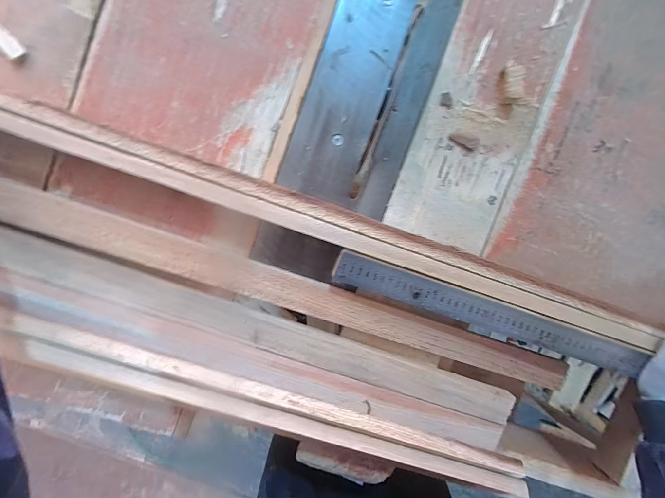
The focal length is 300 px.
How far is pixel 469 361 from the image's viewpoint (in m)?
0.409

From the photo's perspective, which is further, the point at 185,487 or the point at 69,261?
the point at 185,487

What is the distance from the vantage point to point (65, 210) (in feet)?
1.161

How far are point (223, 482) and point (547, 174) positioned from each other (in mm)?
1485

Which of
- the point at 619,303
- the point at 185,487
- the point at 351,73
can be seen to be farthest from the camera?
the point at 185,487

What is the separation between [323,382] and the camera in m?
0.396

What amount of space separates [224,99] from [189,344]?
0.308 metres

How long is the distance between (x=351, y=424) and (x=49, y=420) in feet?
4.559

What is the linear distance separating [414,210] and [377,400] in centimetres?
26.1

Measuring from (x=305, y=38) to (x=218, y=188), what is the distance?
0.224m

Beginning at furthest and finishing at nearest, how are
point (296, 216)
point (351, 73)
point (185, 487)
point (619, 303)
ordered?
point (185, 487), point (619, 303), point (351, 73), point (296, 216)

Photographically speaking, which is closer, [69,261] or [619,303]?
[69,261]

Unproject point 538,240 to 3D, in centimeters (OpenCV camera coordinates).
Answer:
(28.4, -1.2, 42.0)

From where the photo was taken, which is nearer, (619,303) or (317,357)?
(317,357)

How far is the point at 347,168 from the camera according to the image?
1.324 ft

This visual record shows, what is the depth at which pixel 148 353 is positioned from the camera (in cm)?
35.6

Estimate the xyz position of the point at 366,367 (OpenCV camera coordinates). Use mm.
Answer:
(45, 156, 397)

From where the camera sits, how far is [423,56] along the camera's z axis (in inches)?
15.81

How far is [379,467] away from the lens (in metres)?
0.432

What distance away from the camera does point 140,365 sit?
349mm

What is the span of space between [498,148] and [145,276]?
48.5 cm

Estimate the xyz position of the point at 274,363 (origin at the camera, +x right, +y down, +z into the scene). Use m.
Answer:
(-0.073, 0.146, 0.387)

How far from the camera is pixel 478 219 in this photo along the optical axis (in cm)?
42.1
